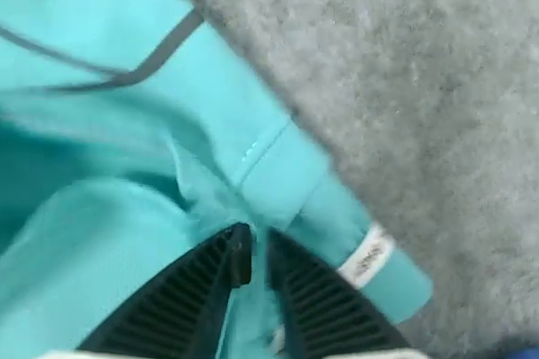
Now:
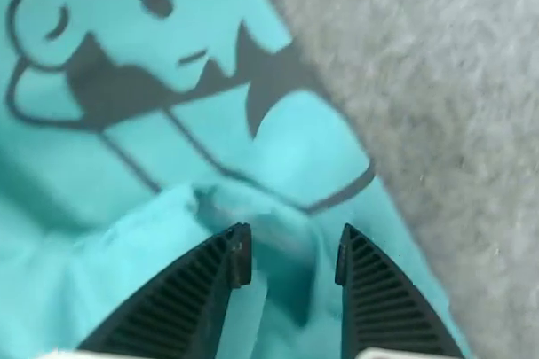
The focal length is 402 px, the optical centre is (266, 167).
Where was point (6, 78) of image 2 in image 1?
out of view
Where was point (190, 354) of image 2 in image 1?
on the gripper
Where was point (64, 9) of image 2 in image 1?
out of view
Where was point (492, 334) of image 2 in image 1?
[409, 203]
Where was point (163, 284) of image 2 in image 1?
on the gripper
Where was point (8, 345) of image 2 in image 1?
out of view
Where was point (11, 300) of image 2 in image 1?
out of view
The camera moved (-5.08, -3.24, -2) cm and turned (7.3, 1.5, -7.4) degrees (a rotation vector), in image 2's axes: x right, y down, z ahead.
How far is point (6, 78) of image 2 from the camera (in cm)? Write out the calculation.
Match in image 1: out of view, so can't triangulate
Depth by eye ≈ 12.7 cm
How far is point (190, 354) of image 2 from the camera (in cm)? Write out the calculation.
Match in image 1: it moves with the camera, so can't triangulate
Depth by eye ≈ 8.2 cm
